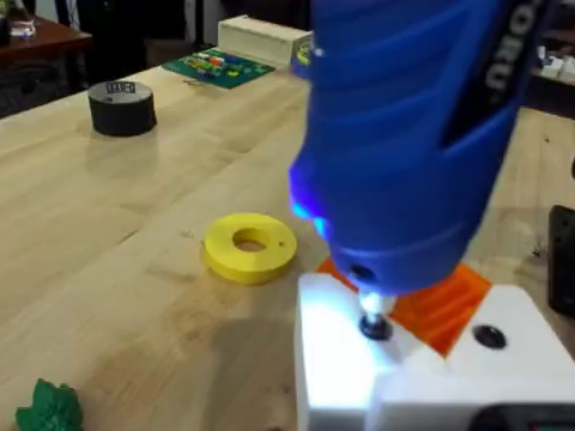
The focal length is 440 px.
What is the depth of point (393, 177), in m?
0.110
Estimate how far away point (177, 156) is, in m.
0.572
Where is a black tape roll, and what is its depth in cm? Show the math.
Pixel: (121, 101)
Edge pixels: (91, 113), (152, 104)
Apparent size = √((152 − 91)² + (113 − 104)²) = 62 px
Actual size ≈ 8.0 cm
Distance from the camera = focal length × actual size ÷ apparent size = 440 × 8.0 ÷ 62 = 56.8 cm
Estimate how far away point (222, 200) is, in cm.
50.1
